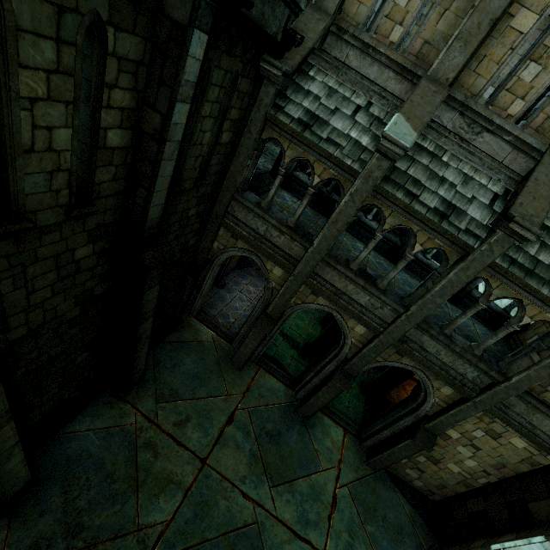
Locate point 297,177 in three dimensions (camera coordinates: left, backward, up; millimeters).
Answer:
(-1066, -12875, 4567)

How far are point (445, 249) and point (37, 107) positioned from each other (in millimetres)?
8035

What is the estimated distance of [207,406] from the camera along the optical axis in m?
9.30

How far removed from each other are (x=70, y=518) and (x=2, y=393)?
169 inches

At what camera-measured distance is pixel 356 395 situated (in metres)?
13.0

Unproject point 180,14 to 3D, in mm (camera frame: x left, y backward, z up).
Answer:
(1199, -3473, 3294)

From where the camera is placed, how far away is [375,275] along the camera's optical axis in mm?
10922

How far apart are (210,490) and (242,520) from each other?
3.81 ft

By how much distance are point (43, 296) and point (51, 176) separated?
221 cm

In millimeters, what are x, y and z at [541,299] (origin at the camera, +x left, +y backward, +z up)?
(-6243, -6434, -573)

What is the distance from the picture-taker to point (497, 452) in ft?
28.1

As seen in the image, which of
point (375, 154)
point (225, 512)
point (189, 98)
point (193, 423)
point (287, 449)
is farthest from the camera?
point (287, 449)

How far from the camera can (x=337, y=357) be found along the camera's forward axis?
31.5ft

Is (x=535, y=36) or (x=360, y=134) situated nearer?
(x=360, y=134)

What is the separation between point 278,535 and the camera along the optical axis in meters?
7.66

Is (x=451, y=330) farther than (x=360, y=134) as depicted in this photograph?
Yes

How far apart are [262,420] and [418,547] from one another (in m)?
6.57

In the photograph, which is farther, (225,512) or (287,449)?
(287,449)

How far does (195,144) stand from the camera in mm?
5961

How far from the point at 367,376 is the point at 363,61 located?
13255 mm

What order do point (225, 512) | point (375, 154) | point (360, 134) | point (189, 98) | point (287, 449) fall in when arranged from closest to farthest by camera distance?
point (189, 98) → point (375, 154) → point (360, 134) → point (225, 512) → point (287, 449)

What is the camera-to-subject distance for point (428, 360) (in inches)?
318

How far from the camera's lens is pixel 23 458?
5395 mm
